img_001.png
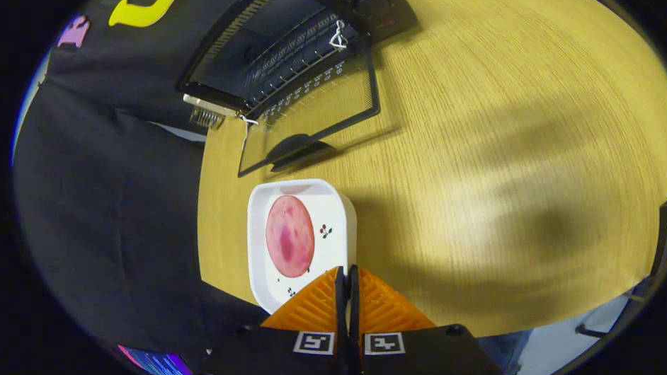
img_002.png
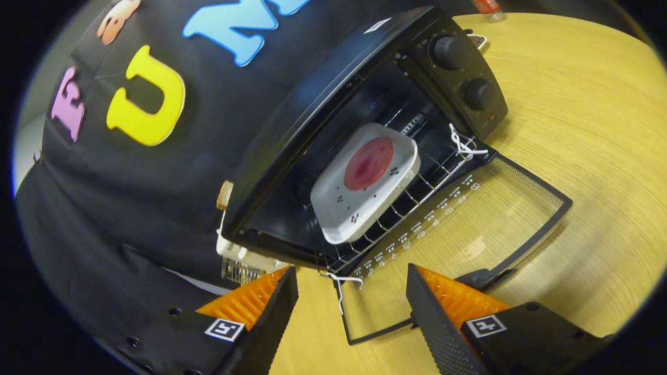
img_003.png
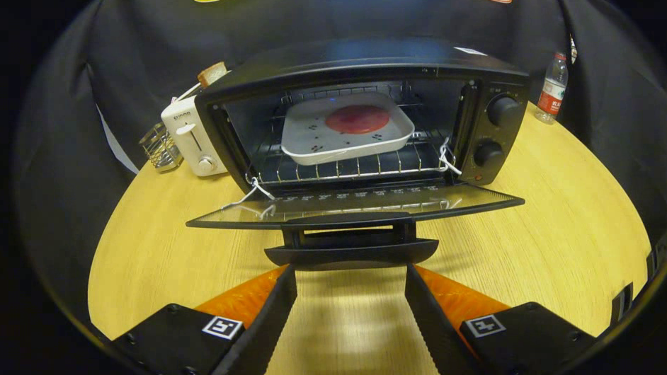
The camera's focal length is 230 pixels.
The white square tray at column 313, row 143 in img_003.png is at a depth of 23.7 cm.
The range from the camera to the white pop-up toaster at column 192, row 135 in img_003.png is 27.1 cm.
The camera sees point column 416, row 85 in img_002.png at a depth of 17.4 cm.
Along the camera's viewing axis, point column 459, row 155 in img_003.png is 20.5 cm out.
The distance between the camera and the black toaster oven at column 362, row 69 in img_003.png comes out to 13.5 cm.
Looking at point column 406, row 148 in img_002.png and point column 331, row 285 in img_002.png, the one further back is point column 331, row 285 in img_002.png.
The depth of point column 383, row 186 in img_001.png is 21.2 cm.
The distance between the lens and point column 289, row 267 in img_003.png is 14.0 cm.
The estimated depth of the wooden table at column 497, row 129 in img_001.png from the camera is 14.2 cm.
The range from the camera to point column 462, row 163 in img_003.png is 20.7 cm.
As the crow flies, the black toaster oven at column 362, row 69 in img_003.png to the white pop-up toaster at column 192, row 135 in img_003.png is 26.0 cm.
